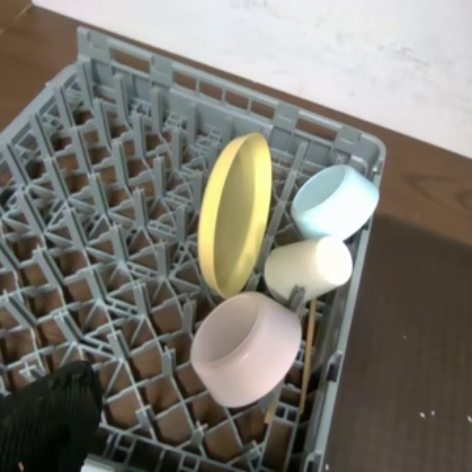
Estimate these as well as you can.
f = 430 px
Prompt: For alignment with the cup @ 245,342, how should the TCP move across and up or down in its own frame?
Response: Left: 4.4 centimeters and down: 19.1 centimeters.

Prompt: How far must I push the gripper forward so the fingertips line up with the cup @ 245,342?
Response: 24.1 centimeters.

